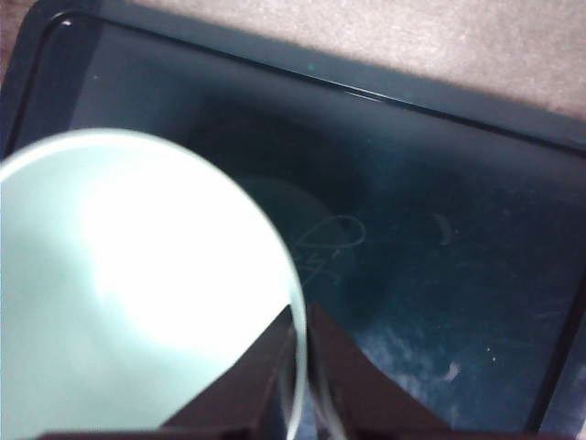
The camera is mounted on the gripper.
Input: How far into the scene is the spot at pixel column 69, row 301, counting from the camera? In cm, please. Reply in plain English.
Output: From where the picture was taken, the spot at pixel column 69, row 301 is about 15.2 centimetres away.
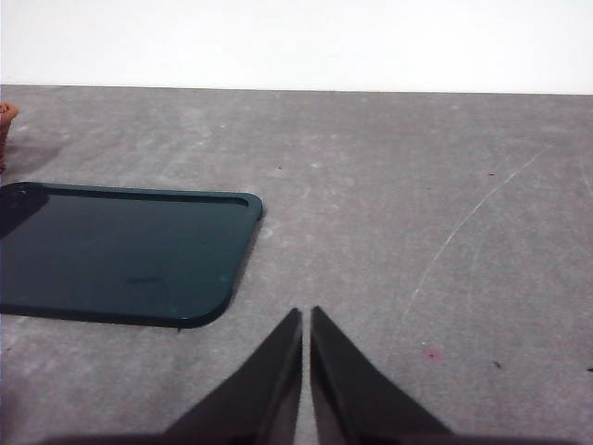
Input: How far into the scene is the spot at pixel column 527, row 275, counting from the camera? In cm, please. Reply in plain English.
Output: From where the picture was taken, the spot at pixel column 527, row 275 is about 30.9 centimetres away.
